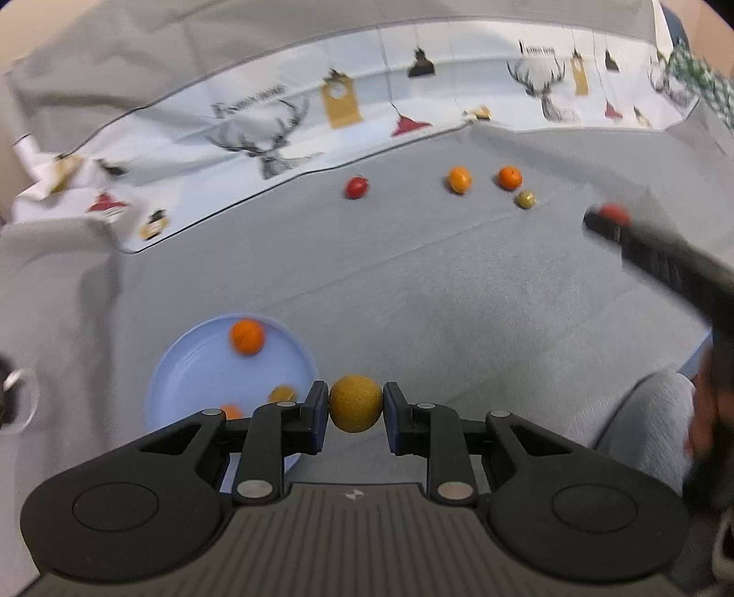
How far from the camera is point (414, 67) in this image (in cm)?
51.3

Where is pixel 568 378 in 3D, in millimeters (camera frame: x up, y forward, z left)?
(-77, 314, -228)

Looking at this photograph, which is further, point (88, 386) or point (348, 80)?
point (348, 80)

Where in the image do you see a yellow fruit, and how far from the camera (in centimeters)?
(355, 403), 12.6 centimeters

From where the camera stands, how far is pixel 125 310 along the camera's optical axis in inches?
15.95

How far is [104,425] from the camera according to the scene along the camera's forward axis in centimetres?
28.9

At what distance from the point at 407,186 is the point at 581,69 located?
63.0 cm

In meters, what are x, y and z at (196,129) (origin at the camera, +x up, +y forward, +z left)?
(0.305, 0.482, 0.277)

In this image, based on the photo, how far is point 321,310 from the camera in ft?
1.28

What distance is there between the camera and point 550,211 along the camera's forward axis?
17.15 inches

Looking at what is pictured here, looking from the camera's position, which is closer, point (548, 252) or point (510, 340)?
point (510, 340)

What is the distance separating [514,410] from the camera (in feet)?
1.00

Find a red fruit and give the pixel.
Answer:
(355,187)

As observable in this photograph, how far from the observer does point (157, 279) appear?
437 mm

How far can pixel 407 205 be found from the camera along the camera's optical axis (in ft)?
1.52

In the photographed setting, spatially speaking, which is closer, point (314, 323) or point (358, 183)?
point (314, 323)

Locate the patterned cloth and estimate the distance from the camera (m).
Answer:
(275,124), 0.534 m

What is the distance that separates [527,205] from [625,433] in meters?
0.34

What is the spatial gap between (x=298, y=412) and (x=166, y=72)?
1.911 ft

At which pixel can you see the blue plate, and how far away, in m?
(192, 368), 0.350 m

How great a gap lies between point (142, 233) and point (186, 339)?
0.924 ft

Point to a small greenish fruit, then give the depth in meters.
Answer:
(525, 199), 0.438 meters
